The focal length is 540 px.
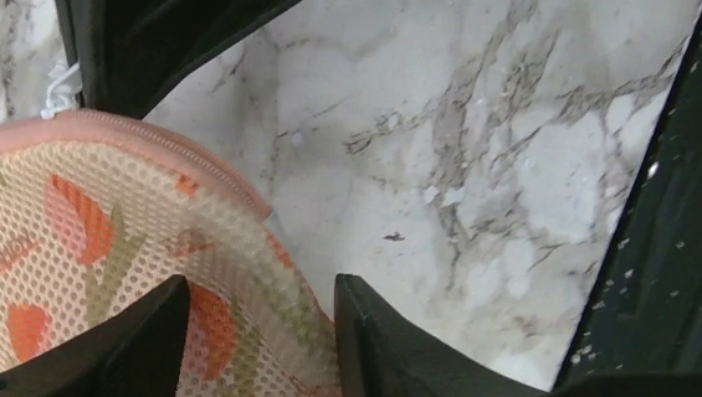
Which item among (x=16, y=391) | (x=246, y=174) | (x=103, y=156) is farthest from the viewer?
(x=246, y=174)

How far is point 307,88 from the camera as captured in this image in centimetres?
25.4

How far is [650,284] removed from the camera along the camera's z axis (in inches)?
10.19

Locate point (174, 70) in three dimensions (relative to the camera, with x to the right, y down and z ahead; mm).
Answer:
(-48, -35, 142)

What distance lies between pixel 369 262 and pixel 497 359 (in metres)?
0.075

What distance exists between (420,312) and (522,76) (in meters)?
0.117

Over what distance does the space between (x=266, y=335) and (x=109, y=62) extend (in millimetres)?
80

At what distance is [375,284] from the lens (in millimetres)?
256

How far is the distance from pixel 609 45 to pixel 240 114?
0.169m

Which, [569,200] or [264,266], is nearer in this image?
[264,266]

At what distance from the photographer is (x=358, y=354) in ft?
0.343

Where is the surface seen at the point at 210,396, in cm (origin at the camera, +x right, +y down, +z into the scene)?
(-3.8, 5.4, 14.1)

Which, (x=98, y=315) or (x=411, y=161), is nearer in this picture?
(x=98, y=315)

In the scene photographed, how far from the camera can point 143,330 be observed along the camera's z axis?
0.318 feet

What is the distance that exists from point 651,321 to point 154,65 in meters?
0.242

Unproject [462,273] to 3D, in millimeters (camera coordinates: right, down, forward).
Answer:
(51, 35, 257)

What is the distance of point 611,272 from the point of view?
258 millimetres

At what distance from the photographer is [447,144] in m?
0.256

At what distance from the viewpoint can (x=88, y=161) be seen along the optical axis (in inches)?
5.10

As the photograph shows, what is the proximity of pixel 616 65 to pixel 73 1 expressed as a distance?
0.229 meters

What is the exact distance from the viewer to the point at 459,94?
0.837 ft

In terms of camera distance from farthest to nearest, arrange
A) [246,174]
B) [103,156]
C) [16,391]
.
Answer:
[246,174]
[103,156]
[16,391]
